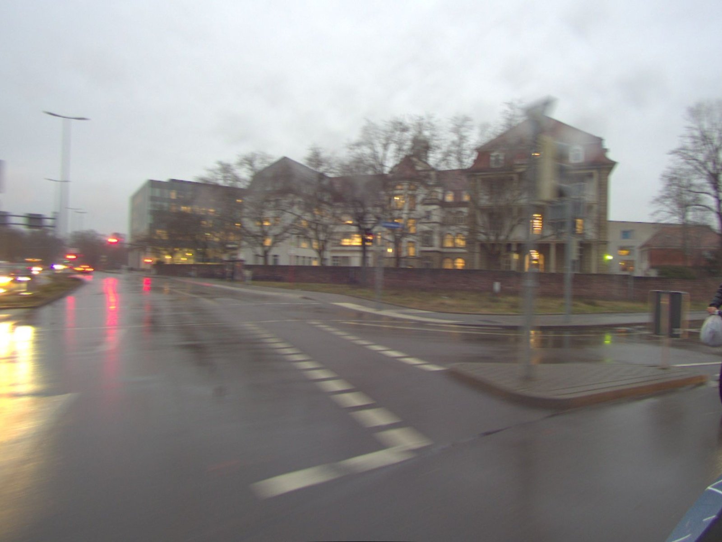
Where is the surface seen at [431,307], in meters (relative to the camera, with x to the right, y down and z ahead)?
(2.97, 1.48, 18.98)

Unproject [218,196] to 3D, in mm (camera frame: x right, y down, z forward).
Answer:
(-21822, -10952, 68281)

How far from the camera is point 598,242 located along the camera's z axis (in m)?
51.4

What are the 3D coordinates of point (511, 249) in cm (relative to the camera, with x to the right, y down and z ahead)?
(1869, -261, 5551)

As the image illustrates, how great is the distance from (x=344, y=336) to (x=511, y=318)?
29.5ft

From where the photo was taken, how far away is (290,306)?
57.1ft

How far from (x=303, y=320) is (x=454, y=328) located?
14.9ft

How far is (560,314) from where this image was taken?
19.1m

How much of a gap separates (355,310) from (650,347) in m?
9.50

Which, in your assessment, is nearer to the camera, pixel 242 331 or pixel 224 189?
pixel 242 331

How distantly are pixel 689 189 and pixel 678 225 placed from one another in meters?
17.6

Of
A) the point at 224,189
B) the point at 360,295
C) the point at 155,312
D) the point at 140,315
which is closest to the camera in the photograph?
the point at 140,315

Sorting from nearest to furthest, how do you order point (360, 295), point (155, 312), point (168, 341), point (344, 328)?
1. point (168, 341)
2. point (344, 328)
3. point (155, 312)
4. point (360, 295)

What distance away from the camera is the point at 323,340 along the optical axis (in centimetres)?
948

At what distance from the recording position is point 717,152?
2019 inches

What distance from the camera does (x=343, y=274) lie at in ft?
181

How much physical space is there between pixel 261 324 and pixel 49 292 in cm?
1633

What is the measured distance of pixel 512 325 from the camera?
15.3 meters

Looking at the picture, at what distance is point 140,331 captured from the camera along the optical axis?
34.8 ft

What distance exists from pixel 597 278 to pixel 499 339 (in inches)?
1441

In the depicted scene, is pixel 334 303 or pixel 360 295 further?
pixel 360 295

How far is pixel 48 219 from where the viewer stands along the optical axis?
54253mm
